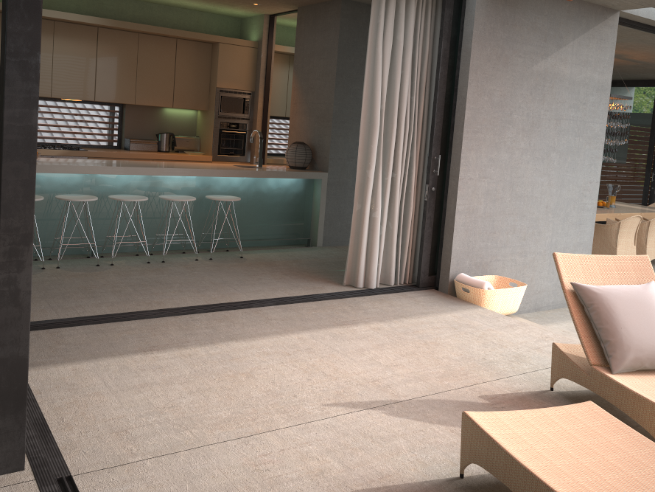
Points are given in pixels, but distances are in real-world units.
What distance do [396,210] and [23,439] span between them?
401 cm

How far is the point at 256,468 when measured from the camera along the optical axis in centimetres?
292

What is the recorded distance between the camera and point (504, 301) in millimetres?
5991

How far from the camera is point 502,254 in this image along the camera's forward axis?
6.52 meters

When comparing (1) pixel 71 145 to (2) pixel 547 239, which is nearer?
(2) pixel 547 239

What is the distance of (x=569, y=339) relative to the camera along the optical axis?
5.10 meters

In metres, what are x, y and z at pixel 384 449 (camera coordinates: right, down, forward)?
(0.27, 0.95, 3.17)

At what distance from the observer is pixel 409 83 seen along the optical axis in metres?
5.94

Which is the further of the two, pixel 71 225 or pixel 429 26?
pixel 71 225

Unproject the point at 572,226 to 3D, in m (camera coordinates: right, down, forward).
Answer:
(2.66, -0.22, 7.07)

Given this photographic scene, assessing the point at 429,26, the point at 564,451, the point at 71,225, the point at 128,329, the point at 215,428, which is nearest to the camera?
the point at 564,451

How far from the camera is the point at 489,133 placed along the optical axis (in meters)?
6.09

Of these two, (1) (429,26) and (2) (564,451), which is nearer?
(2) (564,451)

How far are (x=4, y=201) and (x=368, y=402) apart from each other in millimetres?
2145

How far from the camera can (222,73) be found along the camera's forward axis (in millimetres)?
8911

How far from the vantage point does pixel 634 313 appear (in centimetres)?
377

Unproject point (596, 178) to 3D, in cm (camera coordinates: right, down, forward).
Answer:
(298, -75, 715)

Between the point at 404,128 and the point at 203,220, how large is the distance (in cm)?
254

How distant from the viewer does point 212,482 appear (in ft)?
9.14

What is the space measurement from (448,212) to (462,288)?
71cm

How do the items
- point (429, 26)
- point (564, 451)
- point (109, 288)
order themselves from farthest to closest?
point (429, 26), point (109, 288), point (564, 451)

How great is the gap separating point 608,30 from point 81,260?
19.5ft

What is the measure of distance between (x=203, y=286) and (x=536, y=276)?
3.47 m
